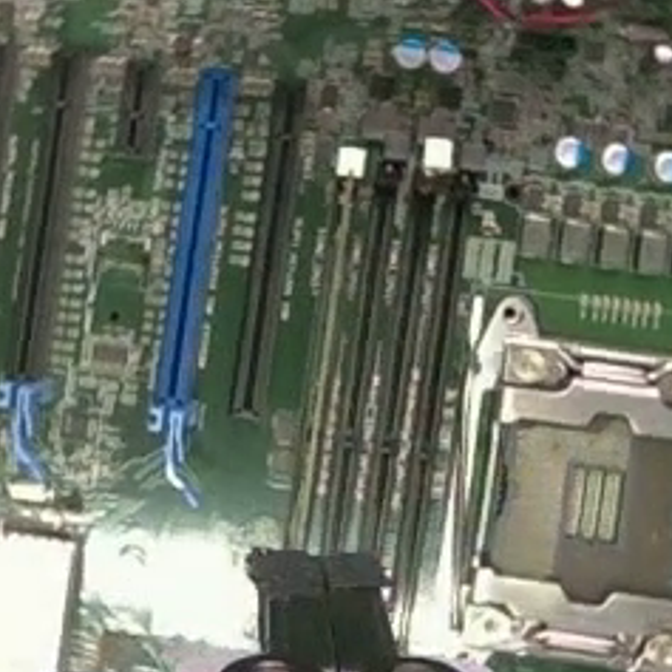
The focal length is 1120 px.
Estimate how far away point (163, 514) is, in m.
0.305
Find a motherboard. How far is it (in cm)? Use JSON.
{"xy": [214, 242], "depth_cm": 30.4}
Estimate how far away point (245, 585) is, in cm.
30.3
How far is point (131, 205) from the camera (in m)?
0.309
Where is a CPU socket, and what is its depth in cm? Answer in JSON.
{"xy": [591, 542], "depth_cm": 29.7}
